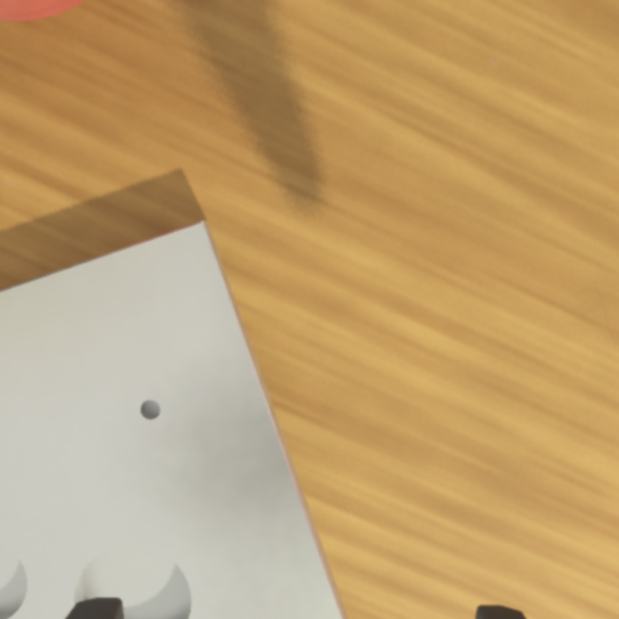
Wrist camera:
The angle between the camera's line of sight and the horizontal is 84 deg.
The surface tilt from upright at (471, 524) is 90 deg.
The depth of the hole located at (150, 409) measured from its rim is 4mm.
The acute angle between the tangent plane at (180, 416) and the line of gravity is 90 deg.
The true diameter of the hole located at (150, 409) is 5mm.
